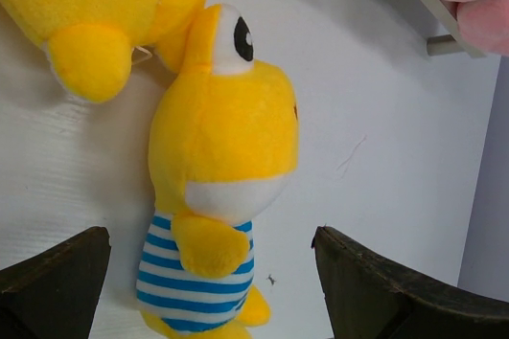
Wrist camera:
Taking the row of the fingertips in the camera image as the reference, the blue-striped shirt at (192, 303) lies below it.
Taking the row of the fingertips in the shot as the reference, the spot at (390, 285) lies below it.
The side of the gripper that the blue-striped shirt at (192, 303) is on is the left.
